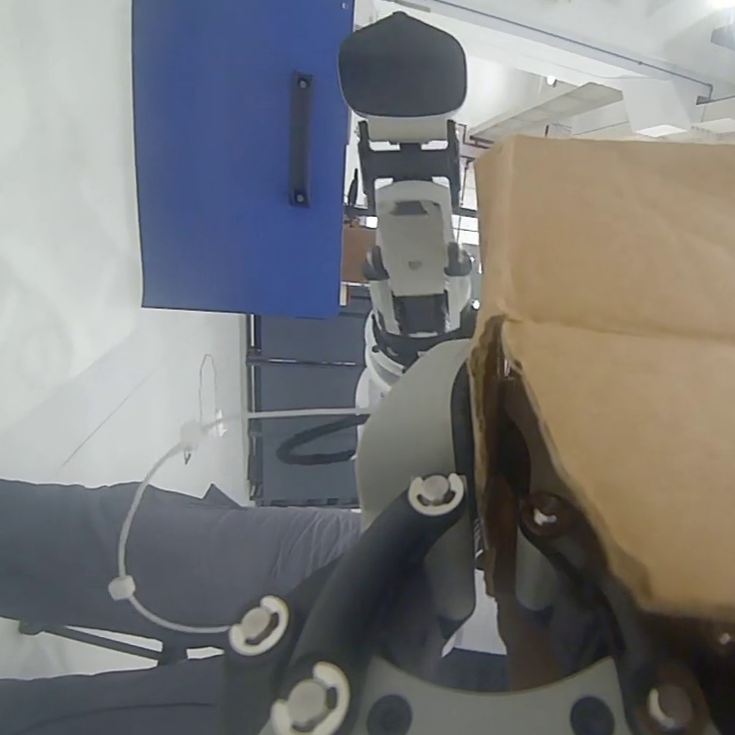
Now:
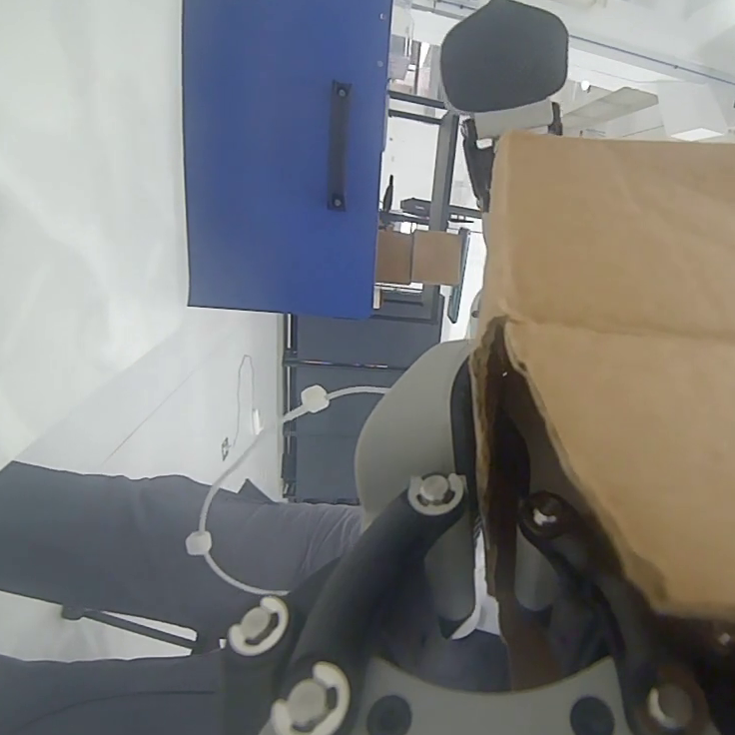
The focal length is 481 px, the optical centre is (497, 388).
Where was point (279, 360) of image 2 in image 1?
[242, 358]
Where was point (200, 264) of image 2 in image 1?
[154, 265]
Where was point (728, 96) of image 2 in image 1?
[691, 93]
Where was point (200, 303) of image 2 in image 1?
[156, 304]
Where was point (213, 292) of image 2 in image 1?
[169, 293]
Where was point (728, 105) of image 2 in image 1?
[691, 102]
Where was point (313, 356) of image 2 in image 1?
[277, 354]
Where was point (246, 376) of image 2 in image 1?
[208, 377]
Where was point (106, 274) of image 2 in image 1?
[55, 276]
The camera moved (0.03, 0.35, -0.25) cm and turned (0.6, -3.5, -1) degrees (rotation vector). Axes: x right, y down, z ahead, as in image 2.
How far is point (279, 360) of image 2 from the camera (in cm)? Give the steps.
Match in image 1: (242, 358)
Lens distortion: small
Without the rotation = (242, 358) rotated by (-0.6, 3.5, 1) degrees = (279, 360)
Disparity in x = 279 - 279 = 0 px, too small to triangulate
Depth by eye ≈ 446.3 cm
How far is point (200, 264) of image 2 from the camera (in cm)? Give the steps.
Match in image 1: (154, 265)
Lens distortion: too large to triangulate
Depth by eye ≈ 51.7 cm
